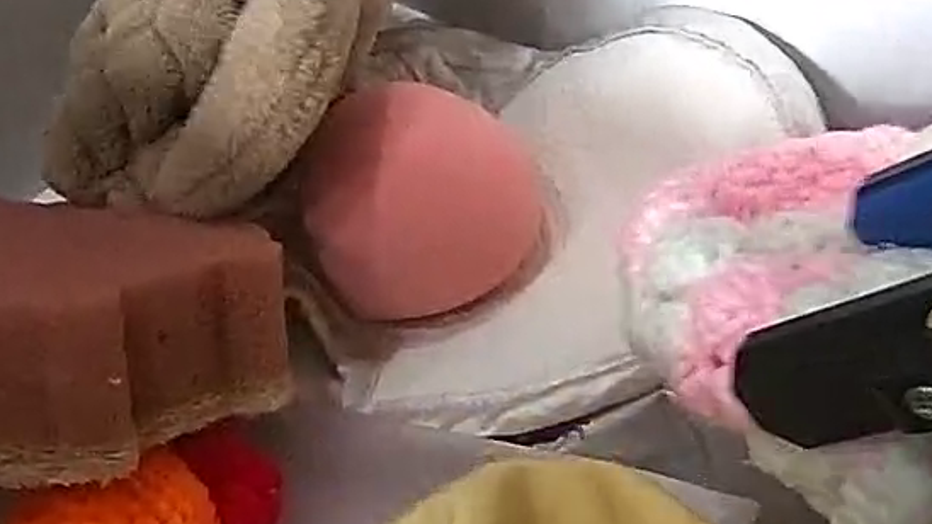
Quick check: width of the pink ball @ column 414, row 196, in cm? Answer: Around 4.8 cm
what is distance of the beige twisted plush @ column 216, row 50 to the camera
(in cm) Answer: Around 24.1 cm
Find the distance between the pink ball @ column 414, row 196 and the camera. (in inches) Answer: Around 9.9 in
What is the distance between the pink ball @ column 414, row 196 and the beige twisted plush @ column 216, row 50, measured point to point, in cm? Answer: Around 4.9 cm
